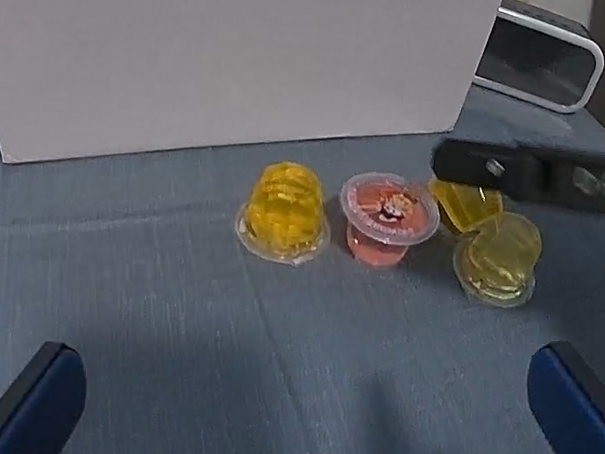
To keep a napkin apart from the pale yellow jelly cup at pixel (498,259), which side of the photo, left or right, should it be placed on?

left

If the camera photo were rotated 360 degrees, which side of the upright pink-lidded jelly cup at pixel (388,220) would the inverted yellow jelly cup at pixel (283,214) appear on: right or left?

left

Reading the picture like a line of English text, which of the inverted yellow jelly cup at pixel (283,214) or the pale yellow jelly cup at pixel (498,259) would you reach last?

the pale yellow jelly cup

